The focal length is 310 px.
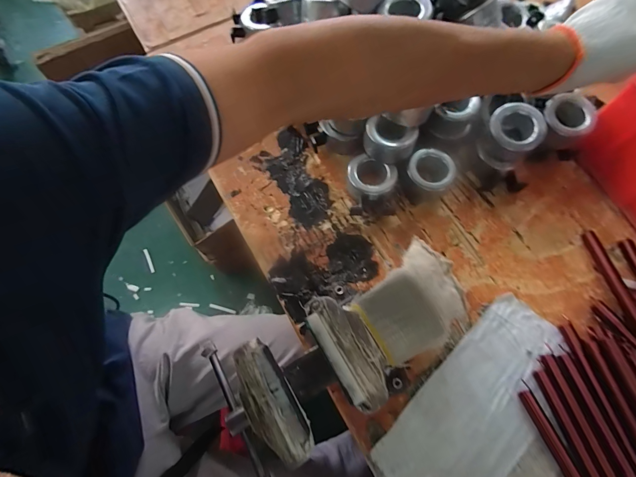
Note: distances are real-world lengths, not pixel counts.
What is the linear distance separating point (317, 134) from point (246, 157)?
11.7 cm

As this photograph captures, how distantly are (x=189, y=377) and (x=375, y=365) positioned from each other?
0.346 meters

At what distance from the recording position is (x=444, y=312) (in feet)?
0.999

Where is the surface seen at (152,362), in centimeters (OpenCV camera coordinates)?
(-26.6, 19.9, 50.2)

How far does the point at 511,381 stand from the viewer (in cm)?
37.7

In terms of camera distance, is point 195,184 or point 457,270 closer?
point 457,270

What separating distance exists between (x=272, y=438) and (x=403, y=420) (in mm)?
181

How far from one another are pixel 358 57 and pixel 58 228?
23.0 cm

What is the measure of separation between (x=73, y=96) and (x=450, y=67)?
0.260 metres

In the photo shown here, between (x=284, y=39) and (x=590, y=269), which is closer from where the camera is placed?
(x=284, y=39)

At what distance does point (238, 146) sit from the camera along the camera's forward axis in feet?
0.804

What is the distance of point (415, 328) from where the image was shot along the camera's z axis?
0.946 feet

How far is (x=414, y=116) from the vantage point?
16.08 inches

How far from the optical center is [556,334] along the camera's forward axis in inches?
15.54

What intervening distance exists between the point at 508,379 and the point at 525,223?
219 millimetres

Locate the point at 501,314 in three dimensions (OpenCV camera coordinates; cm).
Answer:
(23.8, 9.9, 40.3)

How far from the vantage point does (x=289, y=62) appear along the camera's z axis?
0.224 meters

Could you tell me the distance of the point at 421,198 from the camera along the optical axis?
18.14 inches

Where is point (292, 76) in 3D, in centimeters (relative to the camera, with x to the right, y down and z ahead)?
(-1.9, -11.9, 23.0)

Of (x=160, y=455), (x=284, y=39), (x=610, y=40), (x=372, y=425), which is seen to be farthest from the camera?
(x=160, y=455)

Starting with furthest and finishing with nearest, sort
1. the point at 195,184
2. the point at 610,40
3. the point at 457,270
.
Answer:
1. the point at 195,184
2. the point at 457,270
3. the point at 610,40

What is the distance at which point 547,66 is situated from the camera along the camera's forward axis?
0.882 ft

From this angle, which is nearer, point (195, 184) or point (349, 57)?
point (349, 57)
